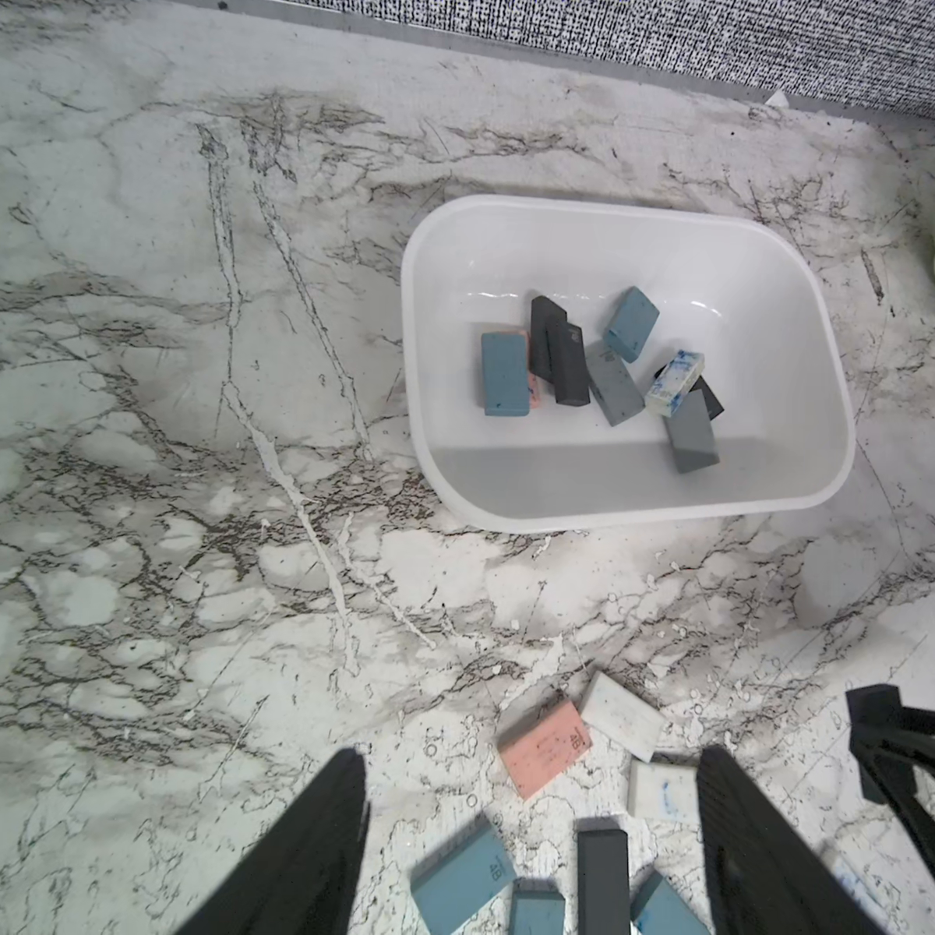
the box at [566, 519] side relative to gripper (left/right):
right
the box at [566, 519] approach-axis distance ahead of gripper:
136 millimeters
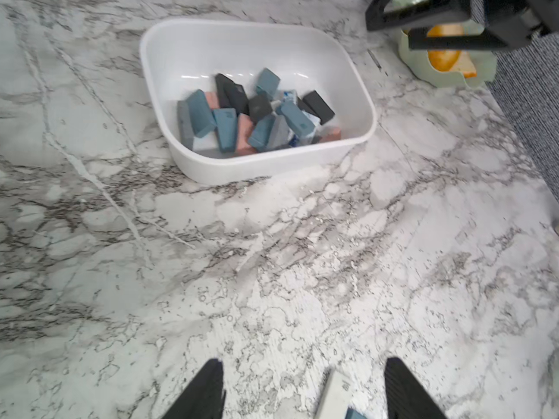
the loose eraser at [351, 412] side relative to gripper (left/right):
right
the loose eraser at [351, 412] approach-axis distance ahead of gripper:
96 millimeters
